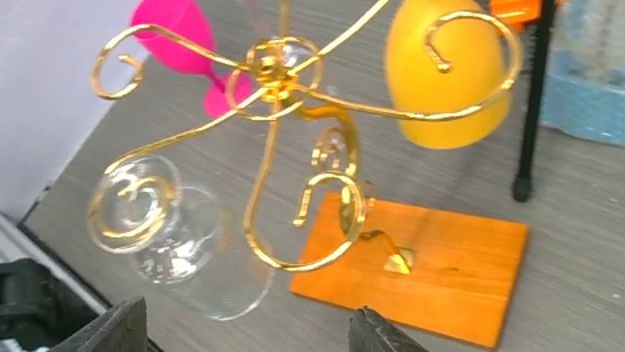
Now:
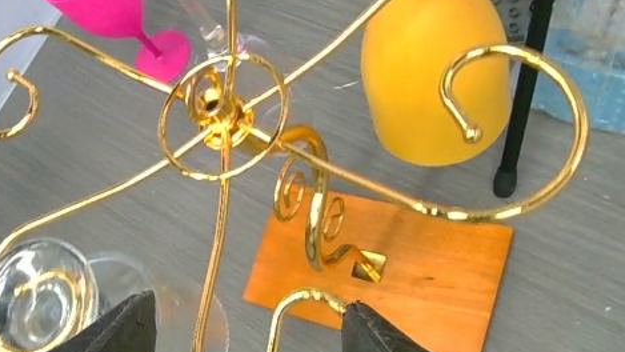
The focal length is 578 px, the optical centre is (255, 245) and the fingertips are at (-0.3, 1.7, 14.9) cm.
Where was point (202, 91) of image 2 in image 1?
[260, 58]
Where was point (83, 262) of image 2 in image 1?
[175, 173]
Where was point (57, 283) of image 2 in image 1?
[153, 186]
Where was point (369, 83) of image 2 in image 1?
[391, 75]
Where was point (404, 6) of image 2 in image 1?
[414, 9]
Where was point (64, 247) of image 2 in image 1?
[161, 160]
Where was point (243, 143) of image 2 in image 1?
[289, 97]
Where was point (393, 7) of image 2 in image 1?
[406, 11]
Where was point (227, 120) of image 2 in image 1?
[278, 81]
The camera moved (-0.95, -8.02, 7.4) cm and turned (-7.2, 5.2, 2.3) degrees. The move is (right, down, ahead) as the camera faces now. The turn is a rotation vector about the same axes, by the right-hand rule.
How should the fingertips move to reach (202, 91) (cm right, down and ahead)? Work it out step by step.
Same point in image 1: (260, 58)
Lens distortion: small
Without the rotation = (260, 58) rotated by (7.2, -5.2, -2.3) degrees = (197, -26)
Parallax in y = -26 - 91 = -117 px
Pixels from centre = -26 - 245 = -271 px
Depth = (focal length × move down - pixels from centre × move ahead) / parallax = (578 × (-8.02) - (-271) × 7.4) / (-117) = (-4635.56 - (-2005.4)) / (-117) = -2630.16 / (-117) = 22.5 cm
Right of the camera = (x - centre x) × depth / focal length = (202 - 255) × 22.5 / 578 = -2.1 cm
Down from the camera = (y - centre y) × depth / focal length = (91 - 245) × 22.5 / 578 = -6.0 cm
Offset = (right, down, depth) - fingertips = (-2.1, -6.0, 22.5) - (-0.3, 1.7, 14.9) = (-1.8, -7.7, 7.6) cm
Between the fingers? no
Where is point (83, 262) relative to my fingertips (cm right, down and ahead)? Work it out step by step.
Same point in image 1: (175, 173)
Lens distortion: small
Without the rotation = (175, 173) rotated by (7.2, -5.2, -2.3) degrees = (114, 100)
Parallax in y = 100 - 262 = -162 px
Pixels from centre = 100 - 245 = -145 px
Depth = (focal length × move down - pixels from centre × move ahead) / parallax = (578 × (-8.02) - (-145) × 7.4) / (-162) = (-4635.56 - (-1073)) / (-162) = -3562.56 / (-162) = 22.0 cm
Right of the camera = (x - centre x) × depth / focal length = (83 - 255) × 22.0 / 578 = -6.5 cm
Down from the camera = (y - centre y) × depth / focal length = (262 - 245) × 22.0 / 578 = 0.6 cm
Offset = (right, down, depth) - fingertips = (-6.5, 0.6, 22.0) - (-0.3, 1.7, 14.9) = (-6.2, -1.1, 7.1) cm
Between the fingers? no
